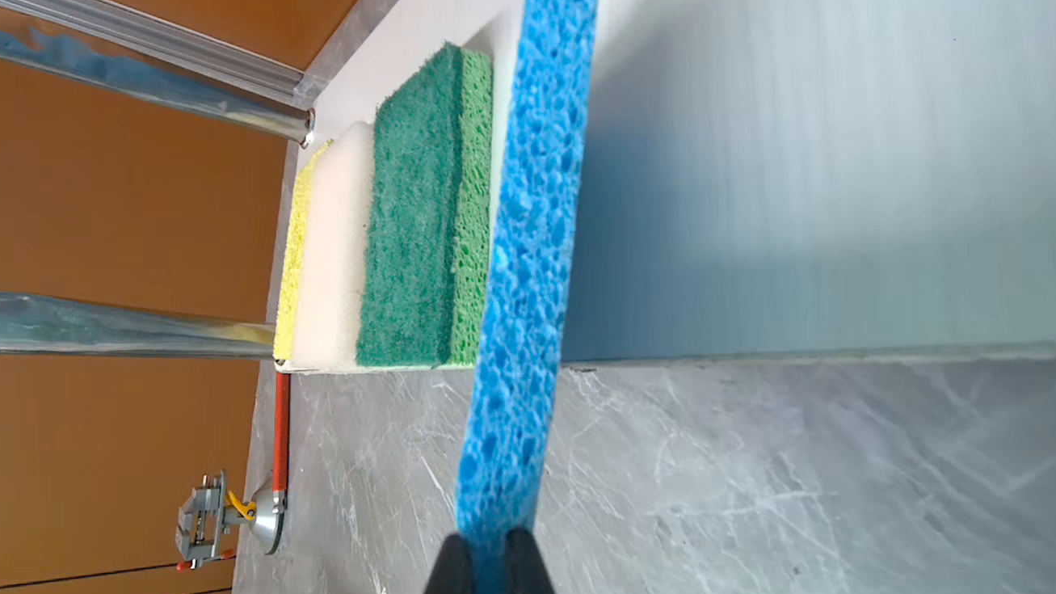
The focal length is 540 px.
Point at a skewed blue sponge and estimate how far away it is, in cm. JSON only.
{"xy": [544, 136], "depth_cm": 10.8}
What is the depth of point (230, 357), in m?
0.38
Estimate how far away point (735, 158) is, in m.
0.13
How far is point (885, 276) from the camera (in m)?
0.10
